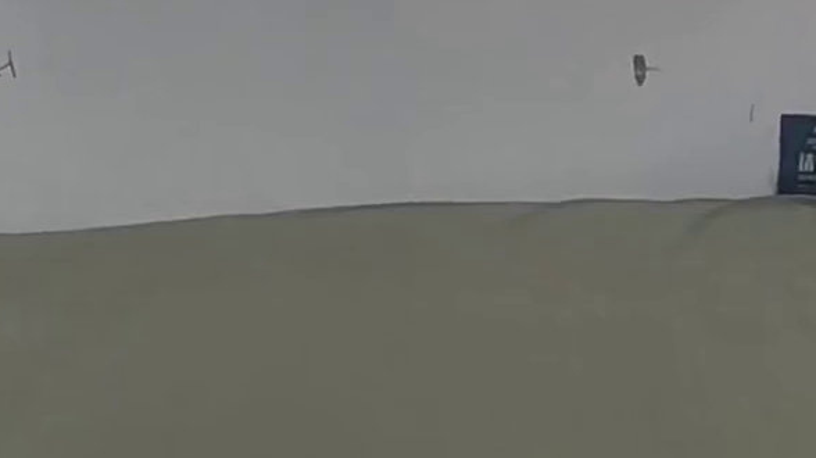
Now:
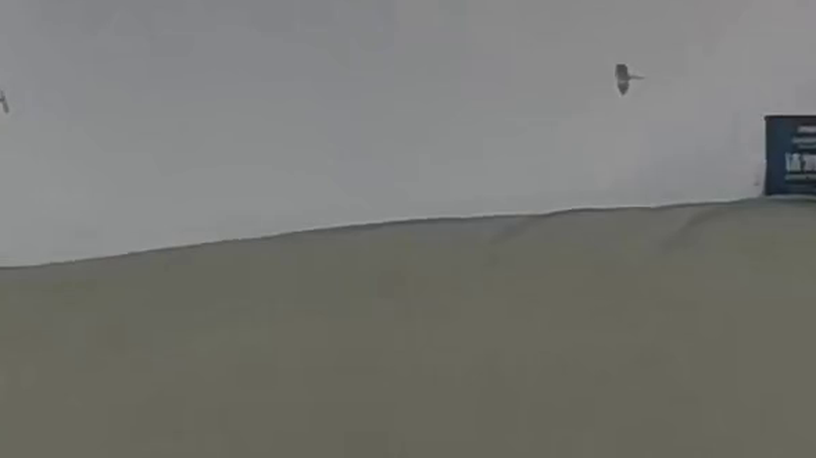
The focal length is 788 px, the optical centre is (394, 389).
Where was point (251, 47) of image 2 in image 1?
[266, 21]
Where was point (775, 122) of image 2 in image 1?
[790, 122]
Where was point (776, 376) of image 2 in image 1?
[793, 375]
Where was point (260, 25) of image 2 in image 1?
out of view
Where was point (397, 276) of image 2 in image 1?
[408, 258]
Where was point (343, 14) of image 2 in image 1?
out of view
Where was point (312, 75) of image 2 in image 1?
[327, 52]
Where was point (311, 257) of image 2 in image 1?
[319, 235]
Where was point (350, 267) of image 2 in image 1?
[359, 246]
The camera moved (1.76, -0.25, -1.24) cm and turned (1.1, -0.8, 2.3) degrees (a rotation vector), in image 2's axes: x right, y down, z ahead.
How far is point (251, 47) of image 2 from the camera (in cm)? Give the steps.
Same point in image 1: (266, 21)
Lens distortion: too large to triangulate
Depth by eye ≈ 107.1 cm
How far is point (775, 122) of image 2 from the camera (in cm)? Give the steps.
Same point in image 1: (790, 122)
Lens distortion: too large to triangulate
Depth by eye ≈ 105.4 cm
